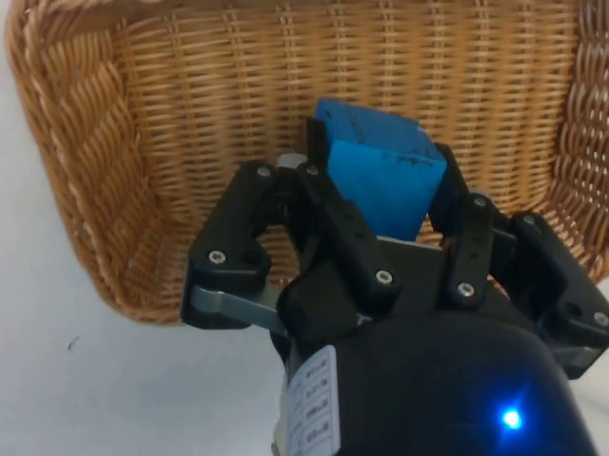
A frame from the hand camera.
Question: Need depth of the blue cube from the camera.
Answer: 7.9 in.

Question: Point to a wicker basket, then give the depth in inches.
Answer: x=142, y=142, 12.4 in

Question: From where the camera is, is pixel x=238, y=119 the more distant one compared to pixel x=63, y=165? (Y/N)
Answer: Y.

